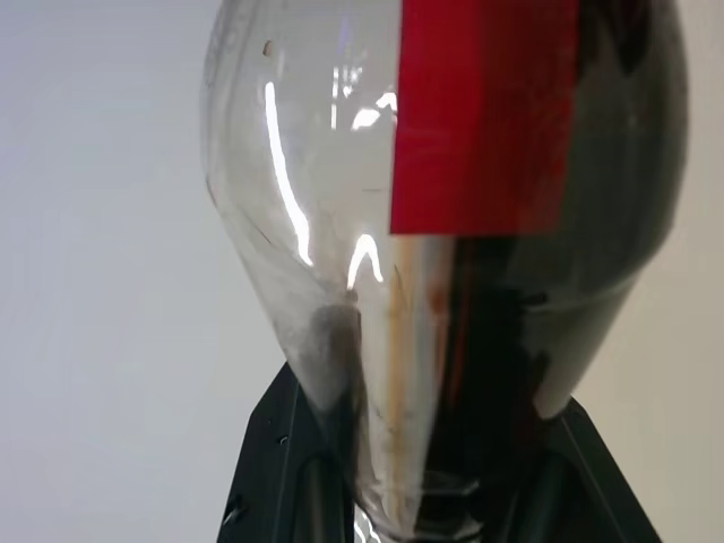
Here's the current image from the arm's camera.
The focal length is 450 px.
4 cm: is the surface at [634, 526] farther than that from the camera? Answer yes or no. Yes.
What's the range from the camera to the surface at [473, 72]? 12.5 cm.
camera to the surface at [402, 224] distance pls 12.2 cm.
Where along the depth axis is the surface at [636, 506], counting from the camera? 6.3 cm.
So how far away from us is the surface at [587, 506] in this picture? 6.2 cm.
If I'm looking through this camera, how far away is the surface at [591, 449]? 6.9 cm.
